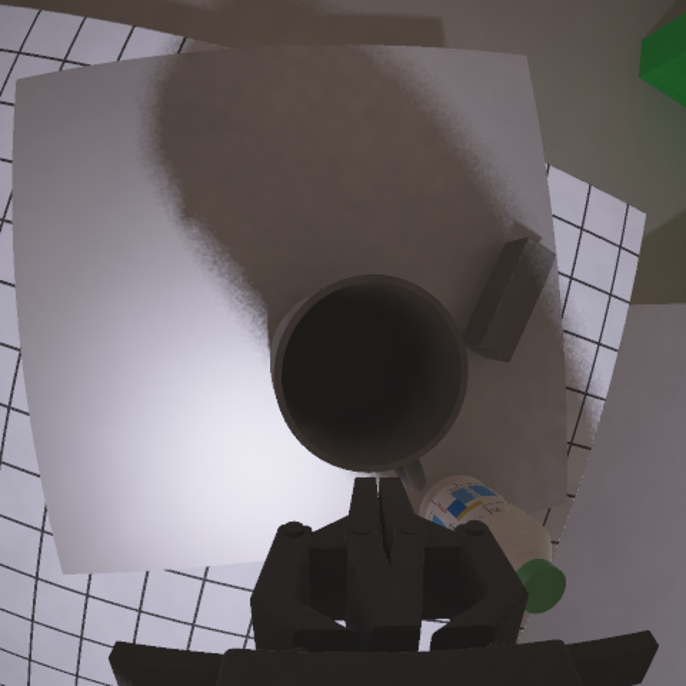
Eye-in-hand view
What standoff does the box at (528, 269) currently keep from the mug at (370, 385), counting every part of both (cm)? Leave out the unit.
4.5
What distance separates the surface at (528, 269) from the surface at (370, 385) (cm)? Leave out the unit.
13.9
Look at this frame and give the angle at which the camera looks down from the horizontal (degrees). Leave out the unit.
80
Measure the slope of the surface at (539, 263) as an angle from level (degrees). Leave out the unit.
0
